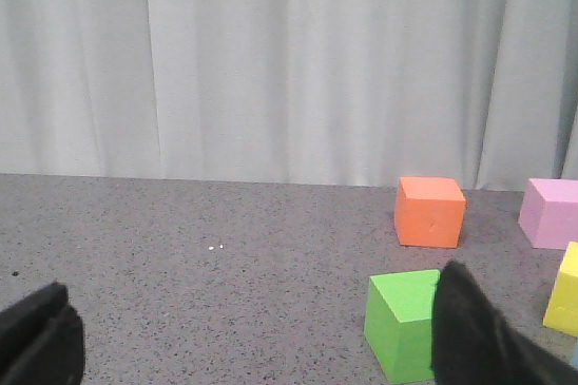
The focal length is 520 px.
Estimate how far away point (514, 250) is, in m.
0.579
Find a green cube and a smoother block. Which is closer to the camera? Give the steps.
Green cube: pixel (399, 335), depth ≈ 38.3 cm
Smoother block: pixel (577, 306), depth ≈ 44.3 cm
Comparison: 38.3 < 44.3
Answer: green cube
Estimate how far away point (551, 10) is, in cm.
60.4
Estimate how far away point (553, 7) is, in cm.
60.3
